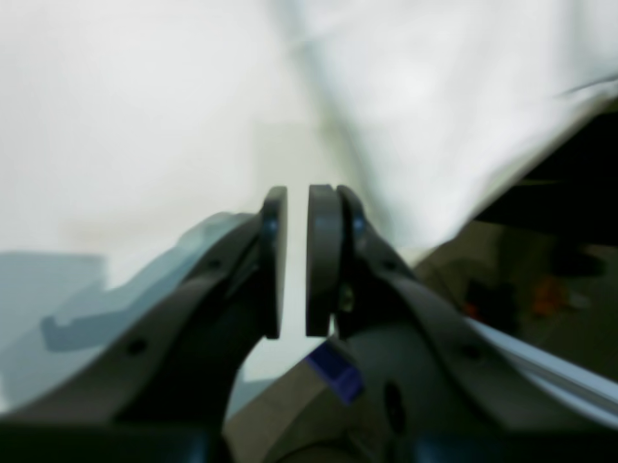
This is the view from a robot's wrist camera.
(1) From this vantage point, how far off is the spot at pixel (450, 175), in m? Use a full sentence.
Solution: Looking through the camera, the spot at pixel (450, 175) is about 0.208 m away.
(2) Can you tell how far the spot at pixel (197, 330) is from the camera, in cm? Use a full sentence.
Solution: Looking through the camera, the spot at pixel (197, 330) is about 7.0 cm away.
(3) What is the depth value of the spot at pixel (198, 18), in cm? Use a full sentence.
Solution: The z-distance from the camera to the spot at pixel (198, 18) is 13.0 cm.
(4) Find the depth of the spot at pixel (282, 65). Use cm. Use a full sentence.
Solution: The distance between the lens and the spot at pixel (282, 65) is 14.9 cm.
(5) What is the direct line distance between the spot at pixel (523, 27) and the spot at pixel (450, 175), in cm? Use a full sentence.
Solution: The distance from the spot at pixel (523, 27) to the spot at pixel (450, 175) is 10.8 cm.
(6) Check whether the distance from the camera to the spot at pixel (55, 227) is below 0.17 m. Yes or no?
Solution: yes
